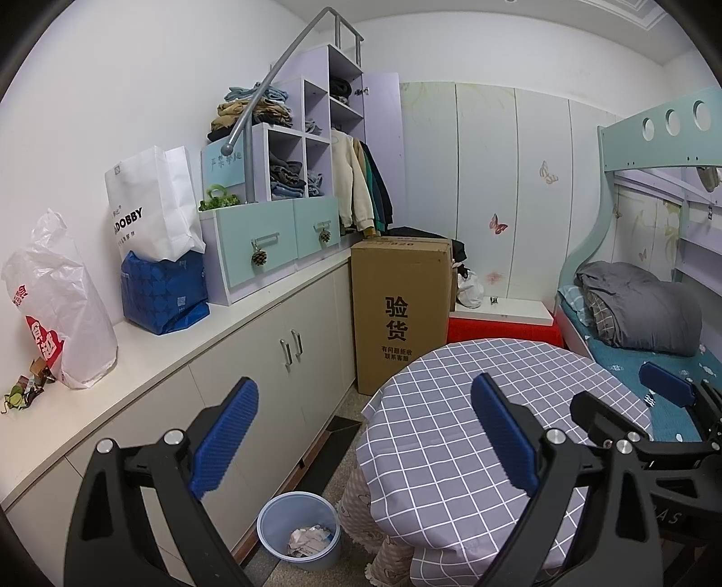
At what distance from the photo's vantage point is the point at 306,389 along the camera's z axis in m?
1.04

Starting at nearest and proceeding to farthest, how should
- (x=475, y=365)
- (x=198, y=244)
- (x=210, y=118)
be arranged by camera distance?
(x=475, y=365), (x=198, y=244), (x=210, y=118)

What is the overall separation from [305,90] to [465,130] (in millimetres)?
1026

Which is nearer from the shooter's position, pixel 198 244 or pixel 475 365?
pixel 475 365

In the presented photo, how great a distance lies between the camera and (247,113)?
0.73 metres

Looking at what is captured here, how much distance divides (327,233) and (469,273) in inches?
37.50

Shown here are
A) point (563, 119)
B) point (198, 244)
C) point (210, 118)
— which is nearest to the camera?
point (198, 244)

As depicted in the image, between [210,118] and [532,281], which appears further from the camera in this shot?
[532,281]

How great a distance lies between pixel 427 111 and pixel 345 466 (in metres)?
2.08

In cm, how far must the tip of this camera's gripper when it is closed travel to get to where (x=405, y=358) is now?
127.1

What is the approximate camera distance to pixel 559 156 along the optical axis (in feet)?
4.19

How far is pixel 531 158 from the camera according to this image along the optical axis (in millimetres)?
1362

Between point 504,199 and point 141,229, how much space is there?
1852 millimetres

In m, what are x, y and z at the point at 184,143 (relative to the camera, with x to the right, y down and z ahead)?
(-0.701, -0.620, 0.791)

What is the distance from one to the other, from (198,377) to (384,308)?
904mm

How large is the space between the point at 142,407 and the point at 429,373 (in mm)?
612

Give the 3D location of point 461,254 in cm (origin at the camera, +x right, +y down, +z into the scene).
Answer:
(61.4, -29.2, 163.9)

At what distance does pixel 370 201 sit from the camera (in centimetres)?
136.3

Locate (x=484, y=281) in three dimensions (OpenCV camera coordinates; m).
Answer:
(0.836, -0.133, 1.773)

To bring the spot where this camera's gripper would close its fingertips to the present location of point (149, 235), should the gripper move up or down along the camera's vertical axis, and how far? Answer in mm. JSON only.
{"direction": "up", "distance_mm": 204}

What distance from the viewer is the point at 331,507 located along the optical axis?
0.64m

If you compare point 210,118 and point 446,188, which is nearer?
point 210,118

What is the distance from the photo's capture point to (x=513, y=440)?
2.84 inches

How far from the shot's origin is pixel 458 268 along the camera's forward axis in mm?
1628

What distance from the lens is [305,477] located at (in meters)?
1.00

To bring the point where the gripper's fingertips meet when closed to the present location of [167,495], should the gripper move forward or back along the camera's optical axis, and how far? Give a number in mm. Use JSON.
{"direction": "back", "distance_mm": 86}

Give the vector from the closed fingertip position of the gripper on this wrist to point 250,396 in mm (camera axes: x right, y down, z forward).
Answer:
(-47, 5, -25)
